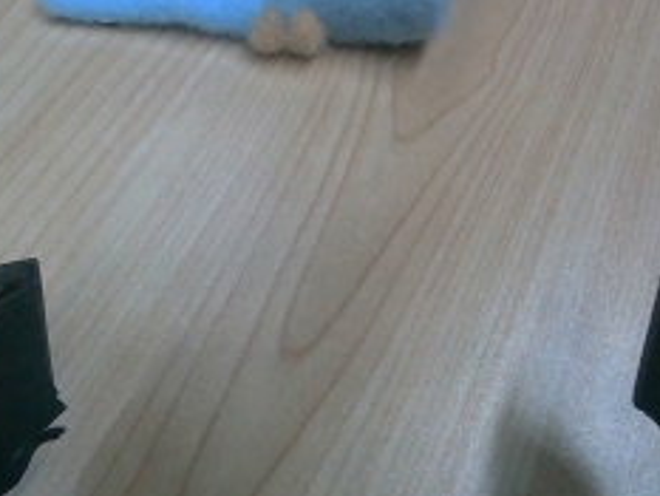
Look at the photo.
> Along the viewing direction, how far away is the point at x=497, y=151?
14.2 centimeters
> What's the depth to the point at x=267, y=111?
14.4 centimeters
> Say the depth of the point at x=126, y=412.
10.5 centimeters
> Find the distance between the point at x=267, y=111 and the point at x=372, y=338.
6.1 centimeters
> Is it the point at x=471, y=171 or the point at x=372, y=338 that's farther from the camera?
The point at x=471, y=171
